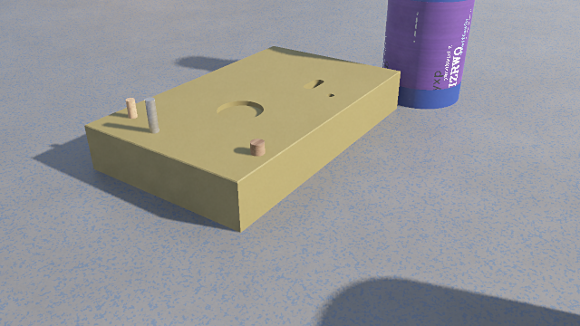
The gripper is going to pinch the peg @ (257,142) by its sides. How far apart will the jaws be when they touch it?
0.7 centimeters
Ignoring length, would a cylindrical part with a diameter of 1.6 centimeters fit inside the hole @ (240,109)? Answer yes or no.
yes
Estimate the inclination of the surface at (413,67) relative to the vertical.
0 deg
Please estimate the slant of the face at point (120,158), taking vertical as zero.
0 deg
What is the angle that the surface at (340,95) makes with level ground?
0 deg
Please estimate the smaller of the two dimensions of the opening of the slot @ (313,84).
0.8 centimeters
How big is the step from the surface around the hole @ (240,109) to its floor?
0.3 centimeters
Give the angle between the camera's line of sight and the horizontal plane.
29 deg
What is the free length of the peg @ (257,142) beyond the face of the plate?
0.6 centimeters
